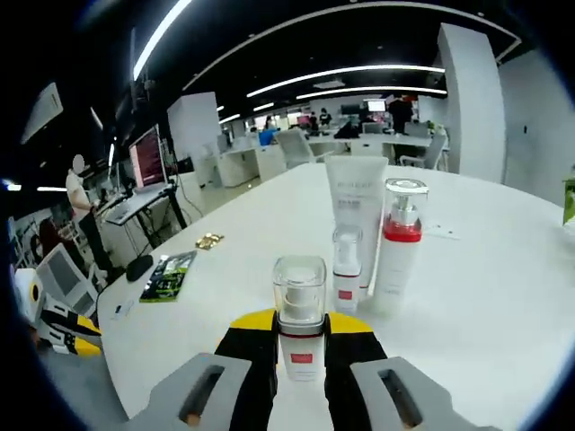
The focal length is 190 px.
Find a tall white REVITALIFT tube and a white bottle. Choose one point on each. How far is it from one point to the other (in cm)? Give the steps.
Tall white REVITALIFT tube: at (356, 175), depth ≈ 16.0 cm
White bottle: at (346, 235), depth ≈ 17.5 cm
Gap across the image ≈ 5.5 cm
Depth gap = 17.5 - 16.0 = 1.5 cm
Distance = sqrt(gap across the image^2 + depth gap^2) = sqrt(5.5^2 + 1.5^2) = 5.7 cm
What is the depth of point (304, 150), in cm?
176.2
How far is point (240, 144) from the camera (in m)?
3.007
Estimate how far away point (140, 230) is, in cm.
126.4
